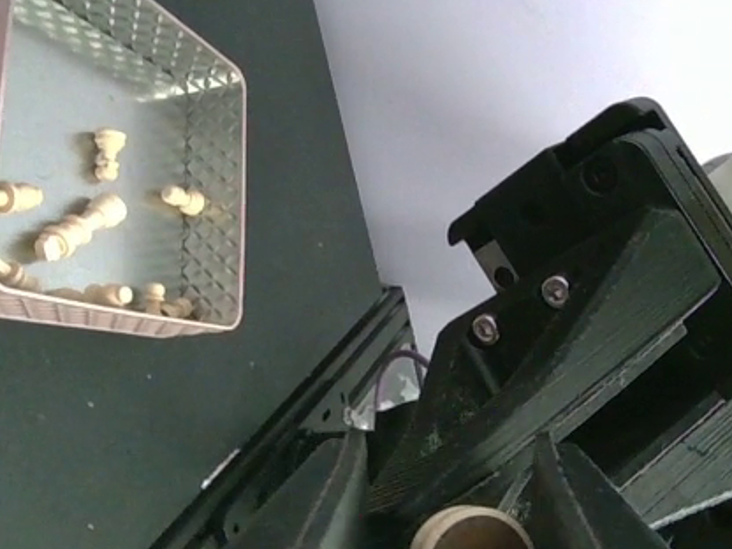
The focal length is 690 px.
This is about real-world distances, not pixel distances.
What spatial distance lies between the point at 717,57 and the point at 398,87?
1.058 feet

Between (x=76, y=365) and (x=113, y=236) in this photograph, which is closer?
(x=76, y=365)

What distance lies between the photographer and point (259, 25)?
582 mm

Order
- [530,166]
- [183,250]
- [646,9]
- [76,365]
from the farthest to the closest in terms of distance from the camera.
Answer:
[646,9], [183,250], [76,365], [530,166]

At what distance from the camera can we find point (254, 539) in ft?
0.22

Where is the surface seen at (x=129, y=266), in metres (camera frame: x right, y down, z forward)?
(-0.134, -0.005, 0.412)

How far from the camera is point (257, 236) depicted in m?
0.55

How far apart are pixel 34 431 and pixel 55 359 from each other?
36mm

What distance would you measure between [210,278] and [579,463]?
0.38 metres

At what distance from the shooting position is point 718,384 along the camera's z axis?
12.5 centimetres

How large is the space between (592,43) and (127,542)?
574 mm

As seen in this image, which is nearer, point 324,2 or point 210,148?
point 210,148

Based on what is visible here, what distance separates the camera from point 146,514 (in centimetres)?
41.1

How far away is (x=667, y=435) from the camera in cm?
11.2

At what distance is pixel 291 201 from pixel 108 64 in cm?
21.6

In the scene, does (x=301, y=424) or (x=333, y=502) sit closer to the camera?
(x=333, y=502)

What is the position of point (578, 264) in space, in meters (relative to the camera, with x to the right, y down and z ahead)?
(0.043, -0.002, 0.136)

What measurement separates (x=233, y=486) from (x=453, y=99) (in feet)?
1.45

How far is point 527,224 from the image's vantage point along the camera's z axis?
6.67 inches

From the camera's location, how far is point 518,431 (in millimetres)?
102

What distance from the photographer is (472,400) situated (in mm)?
139

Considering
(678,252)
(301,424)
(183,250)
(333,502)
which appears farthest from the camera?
(301,424)

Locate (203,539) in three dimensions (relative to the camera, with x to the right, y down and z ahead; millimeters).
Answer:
(-99, 163, 446)
